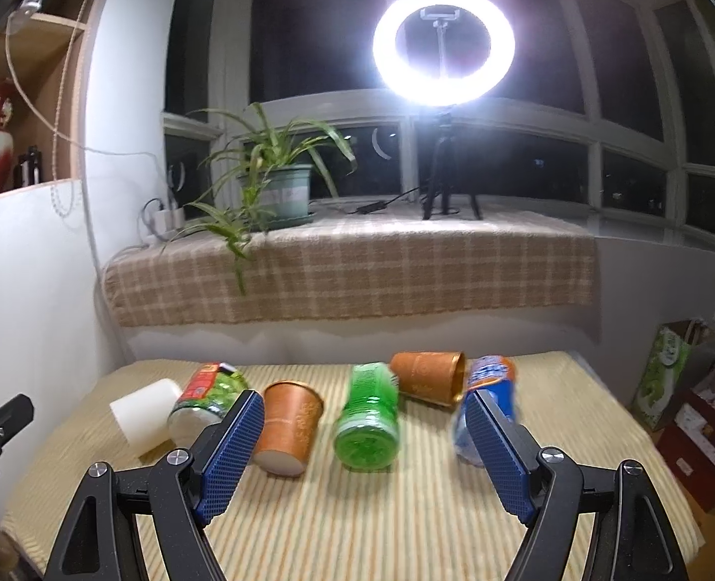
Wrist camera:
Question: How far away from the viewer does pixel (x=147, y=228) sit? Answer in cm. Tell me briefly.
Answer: Pixel (x=147, y=228) appears at a camera distance of 63.3 cm.

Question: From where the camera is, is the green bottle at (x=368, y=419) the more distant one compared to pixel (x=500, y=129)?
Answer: no

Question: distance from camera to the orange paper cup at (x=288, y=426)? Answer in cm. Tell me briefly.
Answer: The orange paper cup at (x=288, y=426) is at a depth of 26.6 cm.

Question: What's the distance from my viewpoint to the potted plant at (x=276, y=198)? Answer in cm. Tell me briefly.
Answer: Seen from the camera, the potted plant at (x=276, y=198) lies at a depth of 54.1 cm.

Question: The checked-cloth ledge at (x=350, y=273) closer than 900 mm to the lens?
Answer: yes

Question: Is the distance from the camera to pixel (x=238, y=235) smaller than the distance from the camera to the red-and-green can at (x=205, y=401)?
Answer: no

